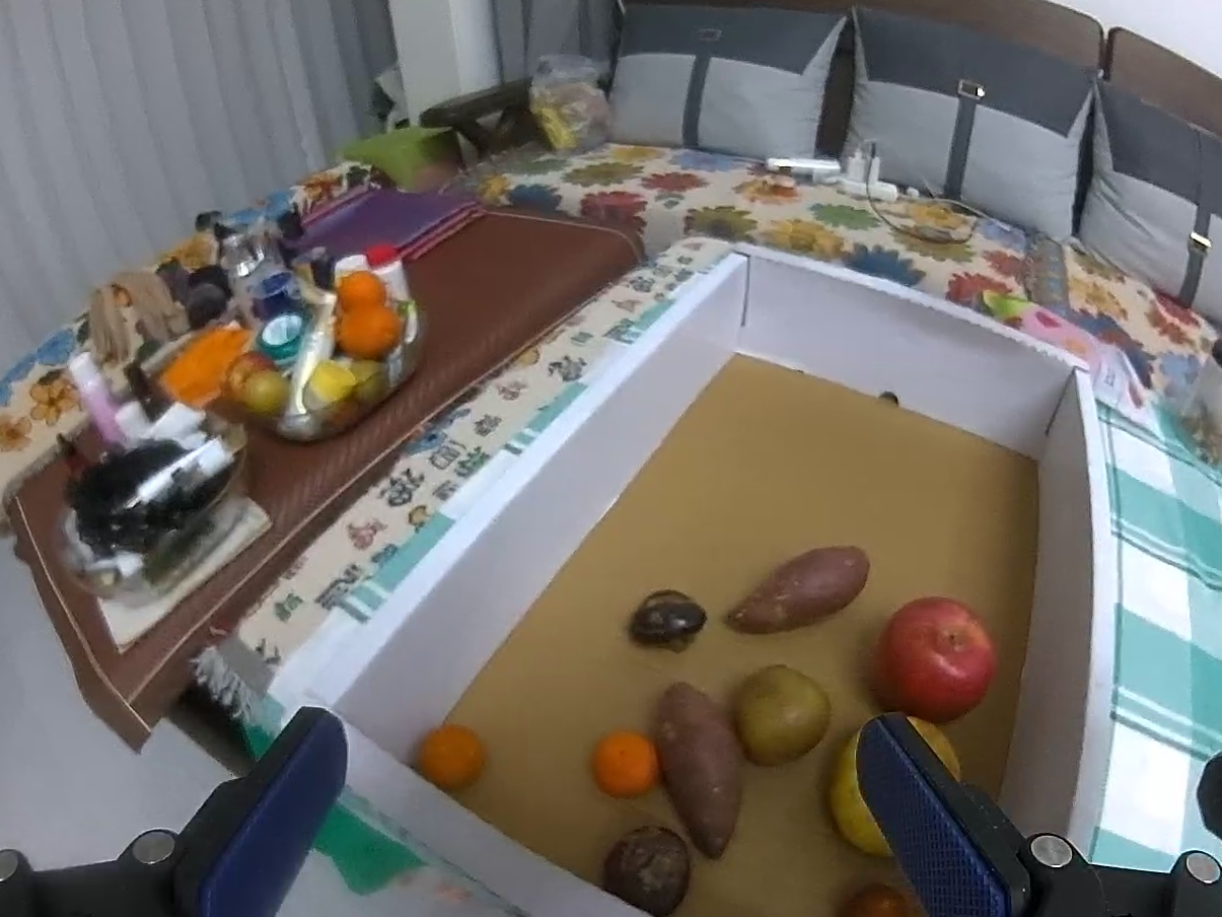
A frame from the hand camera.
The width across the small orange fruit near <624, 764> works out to 32 mm.
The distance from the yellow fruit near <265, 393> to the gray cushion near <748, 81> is 1244 mm.
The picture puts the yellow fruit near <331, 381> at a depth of 568 mm.
